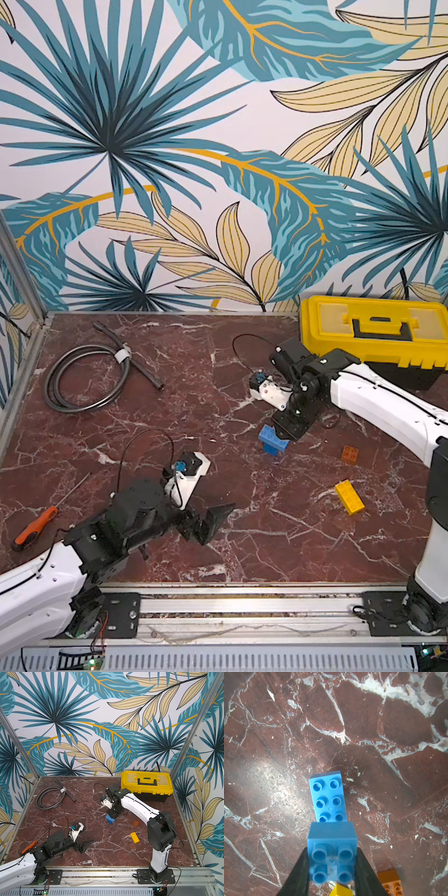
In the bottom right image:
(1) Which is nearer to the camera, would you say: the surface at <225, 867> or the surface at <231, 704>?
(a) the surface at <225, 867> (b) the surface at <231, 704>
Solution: b
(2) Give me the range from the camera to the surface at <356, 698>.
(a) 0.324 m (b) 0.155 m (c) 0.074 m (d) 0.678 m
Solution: b
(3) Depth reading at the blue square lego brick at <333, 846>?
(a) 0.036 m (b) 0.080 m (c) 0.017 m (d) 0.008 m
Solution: b
